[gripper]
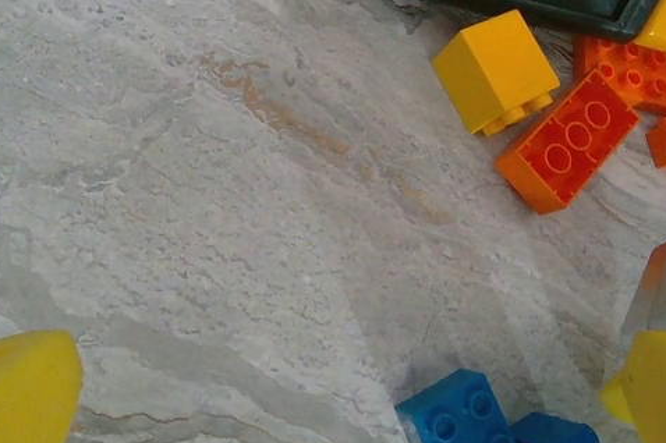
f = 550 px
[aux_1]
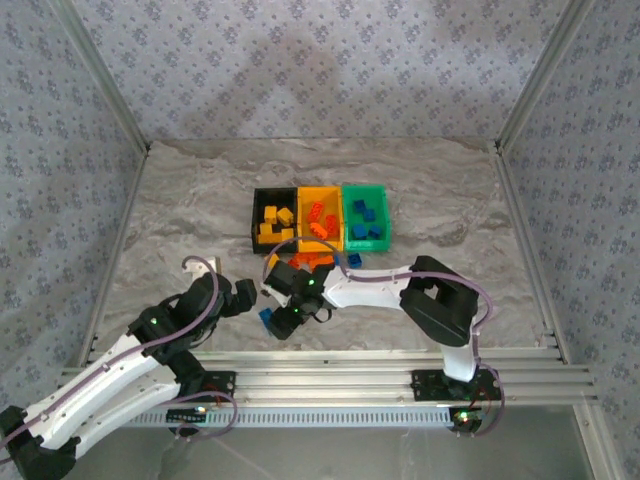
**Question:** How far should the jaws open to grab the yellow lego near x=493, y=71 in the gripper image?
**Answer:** 4.3 cm.

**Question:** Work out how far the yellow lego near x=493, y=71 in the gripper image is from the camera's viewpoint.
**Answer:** 22.4 cm.

